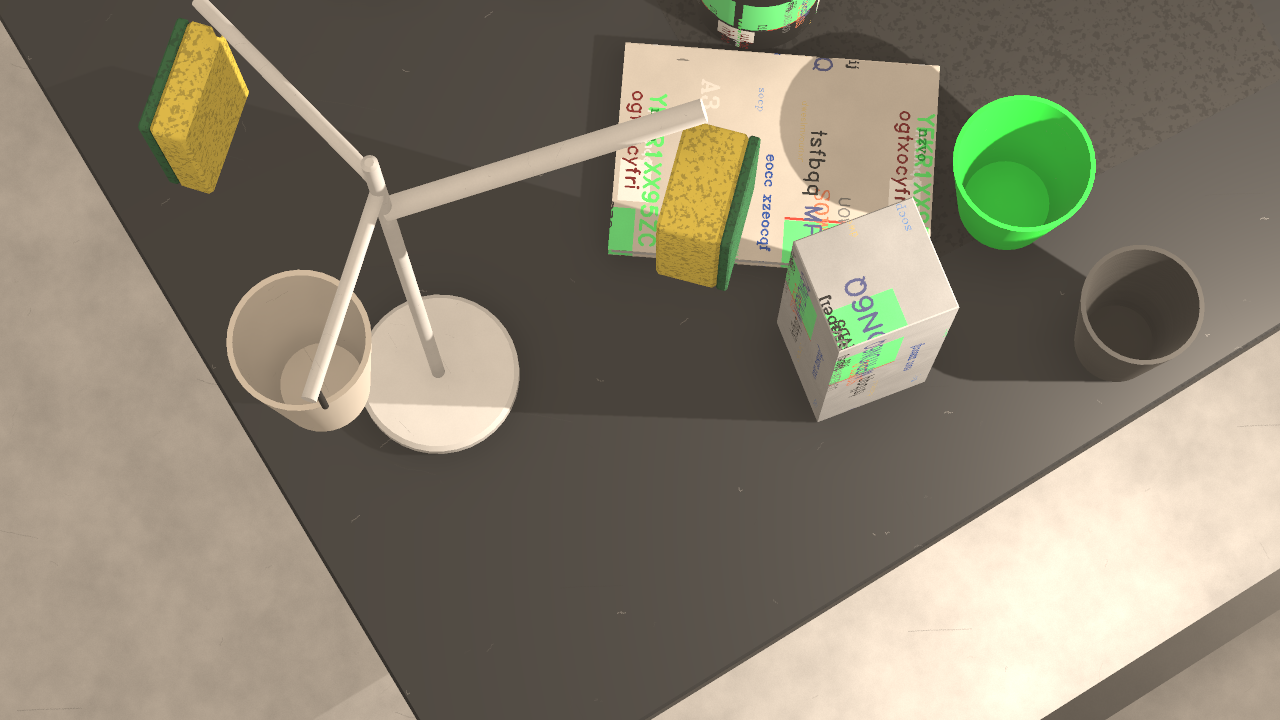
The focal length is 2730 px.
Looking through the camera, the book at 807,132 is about 6ft away.
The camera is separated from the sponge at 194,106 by 5ft.
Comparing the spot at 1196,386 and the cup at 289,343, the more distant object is the spot at 1196,386.
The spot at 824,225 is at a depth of 6ft.
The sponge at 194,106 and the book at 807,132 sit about 2ft from each other.
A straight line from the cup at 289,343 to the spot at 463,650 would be 1ft long.
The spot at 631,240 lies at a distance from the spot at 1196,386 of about 3ft.
